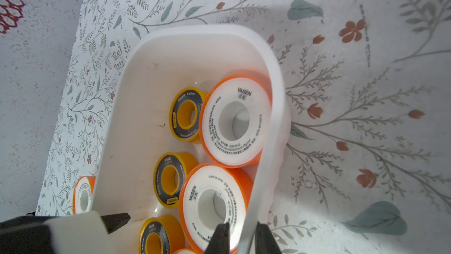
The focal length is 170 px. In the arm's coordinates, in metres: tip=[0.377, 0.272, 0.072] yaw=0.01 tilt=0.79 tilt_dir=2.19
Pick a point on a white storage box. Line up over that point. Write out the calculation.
White storage box: at (274, 93)
Going straight down, the gripper lands at: (242, 234)
Gap right in the image: about 0.023 m
Gap up in the image: about 0.069 m
Image right, in the arm's axes = (cos(yaw), sin(yaw)) = (cos(0.01), sin(0.01)) = (1.000, 0.010)
Image up, in the arm's axes = (-sin(yaw), cos(yaw)) = (-0.010, 1.000)
Move = gap right * image right + gap up * image up = 0.023 * (1.000, 0.010) + 0.069 * (-0.010, 1.000) = (0.022, 0.069) m
New position = tip + move = (0.377, 0.272) + (0.022, 0.069) = (0.399, 0.341) m
Length of the move = sqrt(0.022^2 + 0.069^2) = 0.072 m
Already lined up (within 0.02 m)? 0.072 >= 0.02, so no
